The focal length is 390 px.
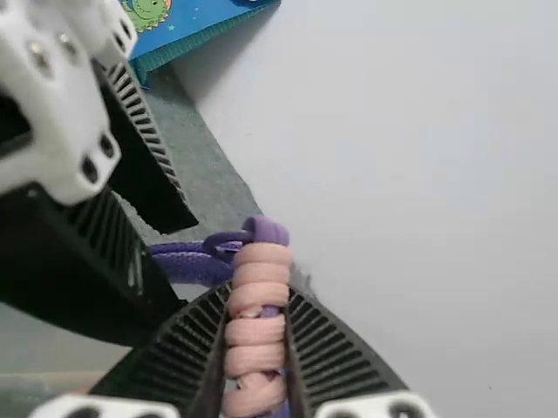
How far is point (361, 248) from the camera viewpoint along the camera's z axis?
53.8 cm

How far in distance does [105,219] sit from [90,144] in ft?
0.069

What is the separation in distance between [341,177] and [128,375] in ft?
1.585

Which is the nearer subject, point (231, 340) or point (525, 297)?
point (231, 340)

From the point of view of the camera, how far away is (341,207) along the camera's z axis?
54.8cm

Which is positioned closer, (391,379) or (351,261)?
(391,379)

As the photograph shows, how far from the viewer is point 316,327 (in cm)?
9.6

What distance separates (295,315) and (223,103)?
1.894 ft

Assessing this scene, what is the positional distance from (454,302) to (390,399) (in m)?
0.460

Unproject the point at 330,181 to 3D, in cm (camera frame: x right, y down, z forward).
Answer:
(6.2, -3.9, 55.2)

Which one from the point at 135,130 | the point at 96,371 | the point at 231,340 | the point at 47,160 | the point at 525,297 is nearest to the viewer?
the point at 47,160

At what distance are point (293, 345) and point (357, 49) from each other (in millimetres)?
494

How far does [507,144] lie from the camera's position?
0.438 m

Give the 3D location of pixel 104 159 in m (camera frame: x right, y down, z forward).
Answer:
(-0.039, -0.011, 0.084)

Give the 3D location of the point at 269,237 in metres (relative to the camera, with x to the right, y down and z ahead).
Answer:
(-0.005, 0.008, 0.108)

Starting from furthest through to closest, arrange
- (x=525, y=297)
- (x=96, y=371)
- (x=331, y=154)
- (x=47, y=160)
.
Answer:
(x=331, y=154) → (x=525, y=297) → (x=96, y=371) → (x=47, y=160)

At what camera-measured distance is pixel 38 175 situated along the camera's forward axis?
7.4cm

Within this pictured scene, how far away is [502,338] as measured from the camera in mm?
462

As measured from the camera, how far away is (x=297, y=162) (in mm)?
576

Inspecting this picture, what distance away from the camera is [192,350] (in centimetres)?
9.1

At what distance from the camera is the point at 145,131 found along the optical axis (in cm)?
12.9

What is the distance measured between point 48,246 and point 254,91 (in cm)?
55.5

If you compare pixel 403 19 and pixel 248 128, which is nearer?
pixel 403 19
